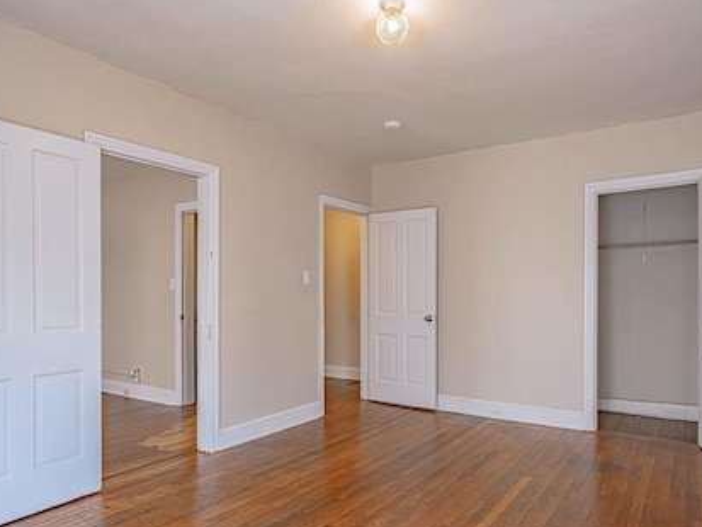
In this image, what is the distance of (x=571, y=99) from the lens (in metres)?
3.86

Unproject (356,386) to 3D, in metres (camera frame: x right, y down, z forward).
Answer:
(0.08, 1.63, 6.90)

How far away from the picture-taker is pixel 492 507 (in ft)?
9.57

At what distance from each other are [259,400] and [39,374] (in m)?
1.84

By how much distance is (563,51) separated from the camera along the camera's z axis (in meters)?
3.12

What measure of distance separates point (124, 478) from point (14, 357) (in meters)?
1.12

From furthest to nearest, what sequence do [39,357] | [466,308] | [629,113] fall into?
1. [466,308]
2. [629,113]
3. [39,357]

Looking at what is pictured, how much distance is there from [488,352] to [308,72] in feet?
10.2

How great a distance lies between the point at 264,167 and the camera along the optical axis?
15.2 feet

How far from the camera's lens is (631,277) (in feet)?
17.4

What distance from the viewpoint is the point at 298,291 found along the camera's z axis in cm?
492

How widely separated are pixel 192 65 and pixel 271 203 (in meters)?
1.45

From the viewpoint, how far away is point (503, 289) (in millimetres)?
5056

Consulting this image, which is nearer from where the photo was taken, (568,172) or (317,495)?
(317,495)

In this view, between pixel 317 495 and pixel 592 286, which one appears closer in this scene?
pixel 317 495

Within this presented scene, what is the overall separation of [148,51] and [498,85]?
2.20 meters

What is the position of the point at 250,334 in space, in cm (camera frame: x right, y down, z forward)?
(-82, 59, 442)

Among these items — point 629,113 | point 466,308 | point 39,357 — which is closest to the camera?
point 39,357

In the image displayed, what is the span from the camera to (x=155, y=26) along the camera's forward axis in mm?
2951

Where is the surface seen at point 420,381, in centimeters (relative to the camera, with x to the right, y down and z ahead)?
(73, 124, 545)

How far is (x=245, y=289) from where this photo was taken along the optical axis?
4.39m

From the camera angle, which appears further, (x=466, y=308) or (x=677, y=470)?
(x=466, y=308)

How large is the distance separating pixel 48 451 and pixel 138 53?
2351 millimetres
